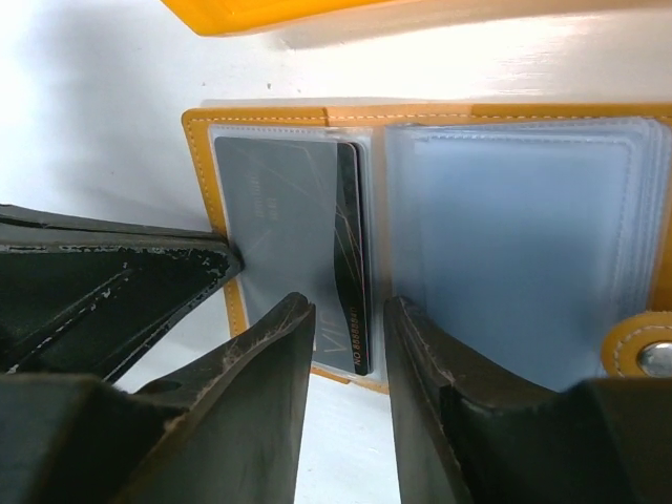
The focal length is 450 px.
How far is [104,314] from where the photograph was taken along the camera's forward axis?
0.15 metres

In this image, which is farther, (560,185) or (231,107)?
(231,107)

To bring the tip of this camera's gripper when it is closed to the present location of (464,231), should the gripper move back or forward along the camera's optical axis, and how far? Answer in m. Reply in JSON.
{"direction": "back", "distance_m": 0.021}

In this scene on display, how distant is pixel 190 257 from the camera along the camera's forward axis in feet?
0.54

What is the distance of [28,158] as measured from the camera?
9.17 inches

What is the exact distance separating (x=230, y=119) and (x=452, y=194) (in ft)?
0.27

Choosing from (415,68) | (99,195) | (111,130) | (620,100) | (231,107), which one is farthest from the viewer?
(99,195)

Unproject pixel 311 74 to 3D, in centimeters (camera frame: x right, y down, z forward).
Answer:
(-0.8, -5.5, 14.1)

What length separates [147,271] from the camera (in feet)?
0.52

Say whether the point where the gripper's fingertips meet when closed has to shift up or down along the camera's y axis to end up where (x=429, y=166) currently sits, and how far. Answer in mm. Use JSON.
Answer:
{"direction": "up", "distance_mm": 42}

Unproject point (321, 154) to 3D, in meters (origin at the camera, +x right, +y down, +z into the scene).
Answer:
(-0.004, -0.030, 0.141)

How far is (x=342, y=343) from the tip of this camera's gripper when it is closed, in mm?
24

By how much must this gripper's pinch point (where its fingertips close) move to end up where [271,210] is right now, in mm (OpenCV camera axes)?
(-27, -32, 10)

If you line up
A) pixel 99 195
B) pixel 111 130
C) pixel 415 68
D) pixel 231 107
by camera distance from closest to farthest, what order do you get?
pixel 415 68 → pixel 231 107 → pixel 111 130 → pixel 99 195

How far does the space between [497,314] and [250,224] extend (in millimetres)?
91

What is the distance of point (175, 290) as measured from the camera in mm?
164

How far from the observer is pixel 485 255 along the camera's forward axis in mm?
128

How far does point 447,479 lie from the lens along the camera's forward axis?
0.07m

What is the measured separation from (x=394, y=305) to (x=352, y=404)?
7.0cm

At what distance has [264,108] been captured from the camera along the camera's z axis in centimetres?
15.3

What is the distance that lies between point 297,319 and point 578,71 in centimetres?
9.6

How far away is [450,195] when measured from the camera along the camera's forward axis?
0.415 feet

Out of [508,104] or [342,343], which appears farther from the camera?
[342,343]

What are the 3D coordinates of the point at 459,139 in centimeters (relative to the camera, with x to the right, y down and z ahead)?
(3.3, -3.1, 12.1)

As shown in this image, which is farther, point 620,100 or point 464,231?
point 464,231

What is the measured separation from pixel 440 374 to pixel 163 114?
0.15 metres
